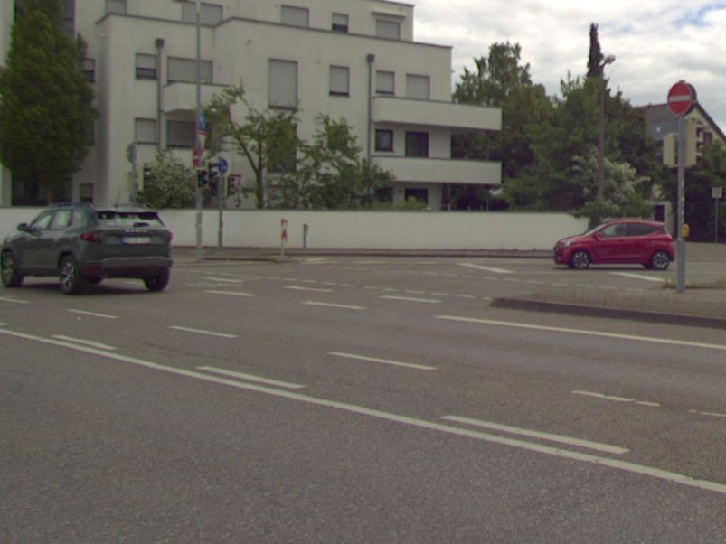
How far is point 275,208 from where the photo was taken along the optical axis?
133 ft

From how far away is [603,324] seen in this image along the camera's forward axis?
496 inches

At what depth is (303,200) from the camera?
41.0m

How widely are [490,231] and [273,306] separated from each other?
73.1 feet

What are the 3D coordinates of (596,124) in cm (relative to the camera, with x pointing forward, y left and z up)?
(3915, -1037, 641)

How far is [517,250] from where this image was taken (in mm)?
36677

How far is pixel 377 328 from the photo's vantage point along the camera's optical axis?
1228 centimetres

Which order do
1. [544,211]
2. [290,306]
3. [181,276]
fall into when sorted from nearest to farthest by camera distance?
[290,306]
[181,276]
[544,211]

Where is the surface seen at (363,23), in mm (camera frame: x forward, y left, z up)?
(46525, -40, 12431)

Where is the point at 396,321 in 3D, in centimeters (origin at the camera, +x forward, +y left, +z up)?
(1337, -51, -69)

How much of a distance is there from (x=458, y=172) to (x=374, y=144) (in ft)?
15.4

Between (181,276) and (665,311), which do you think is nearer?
(665,311)

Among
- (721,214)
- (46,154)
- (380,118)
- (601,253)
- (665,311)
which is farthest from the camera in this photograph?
(721,214)

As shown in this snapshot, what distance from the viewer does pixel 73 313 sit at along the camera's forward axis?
14.6 metres

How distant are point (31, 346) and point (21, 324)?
8.15 ft

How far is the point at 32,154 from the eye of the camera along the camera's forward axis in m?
41.1

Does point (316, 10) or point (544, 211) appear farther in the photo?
point (316, 10)

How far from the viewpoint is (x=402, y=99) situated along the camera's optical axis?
46.1m

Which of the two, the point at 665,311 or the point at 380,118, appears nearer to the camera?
the point at 665,311

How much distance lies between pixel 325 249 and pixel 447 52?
1471 cm

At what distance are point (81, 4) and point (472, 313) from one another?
35.8m

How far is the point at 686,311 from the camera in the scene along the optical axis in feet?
40.6

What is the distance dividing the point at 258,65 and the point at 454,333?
33.3 metres
